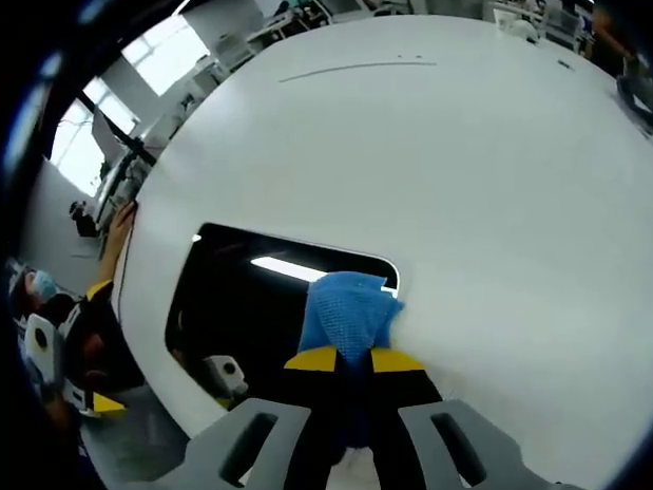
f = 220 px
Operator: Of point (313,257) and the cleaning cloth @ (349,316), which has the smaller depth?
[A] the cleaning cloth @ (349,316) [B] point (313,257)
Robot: [A]
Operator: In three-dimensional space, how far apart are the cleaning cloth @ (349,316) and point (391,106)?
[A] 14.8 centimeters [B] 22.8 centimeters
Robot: [B]
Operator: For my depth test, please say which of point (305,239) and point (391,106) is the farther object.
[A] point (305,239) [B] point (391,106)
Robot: [B]
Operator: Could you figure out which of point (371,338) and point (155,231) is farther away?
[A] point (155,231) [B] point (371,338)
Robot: [A]
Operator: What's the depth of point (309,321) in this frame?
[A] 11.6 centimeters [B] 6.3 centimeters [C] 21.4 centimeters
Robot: [A]
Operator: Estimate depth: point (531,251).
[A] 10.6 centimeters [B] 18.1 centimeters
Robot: [A]
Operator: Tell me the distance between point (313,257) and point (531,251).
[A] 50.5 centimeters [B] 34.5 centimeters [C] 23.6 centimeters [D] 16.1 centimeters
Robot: [D]
